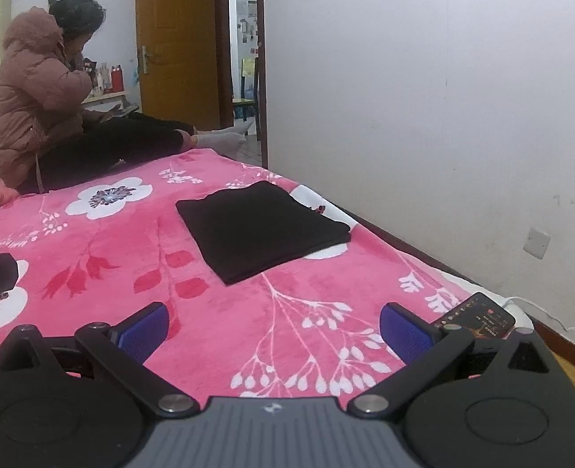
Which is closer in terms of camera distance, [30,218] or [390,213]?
[30,218]

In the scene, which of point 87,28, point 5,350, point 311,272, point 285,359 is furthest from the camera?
point 87,28

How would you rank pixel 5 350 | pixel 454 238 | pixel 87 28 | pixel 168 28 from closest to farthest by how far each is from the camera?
pixel 5 350 < pixel 87 28 < pixel 454 238 < pixel 168 28

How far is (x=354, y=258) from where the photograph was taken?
0.501 m

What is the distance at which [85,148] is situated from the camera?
33.72 inches

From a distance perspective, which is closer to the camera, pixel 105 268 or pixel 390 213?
pixel 105 268

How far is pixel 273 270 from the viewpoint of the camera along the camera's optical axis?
480mm

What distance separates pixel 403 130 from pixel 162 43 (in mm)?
1712

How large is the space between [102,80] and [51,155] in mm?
1372

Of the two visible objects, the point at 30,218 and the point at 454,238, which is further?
the point at 454,238

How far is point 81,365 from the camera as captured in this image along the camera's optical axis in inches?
2.99

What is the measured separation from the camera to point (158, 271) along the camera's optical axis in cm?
48.9

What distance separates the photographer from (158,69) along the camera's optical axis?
76.53 inches

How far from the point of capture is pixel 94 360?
69 millimetres

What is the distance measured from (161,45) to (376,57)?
59.34 inches

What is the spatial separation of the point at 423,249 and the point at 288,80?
3.720ft

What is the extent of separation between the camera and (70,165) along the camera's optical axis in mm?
835

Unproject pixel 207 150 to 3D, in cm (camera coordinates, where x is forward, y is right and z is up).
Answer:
(110.9, -27.7, 29.1)

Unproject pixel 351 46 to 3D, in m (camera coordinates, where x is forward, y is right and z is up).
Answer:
(1.265, 0.286, 0.814)

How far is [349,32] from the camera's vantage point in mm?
1246

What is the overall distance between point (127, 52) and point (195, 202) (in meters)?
1.878

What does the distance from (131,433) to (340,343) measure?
33.0 cm

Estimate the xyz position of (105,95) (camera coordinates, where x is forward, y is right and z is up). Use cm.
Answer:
(179.3, -117.4, 89.8)
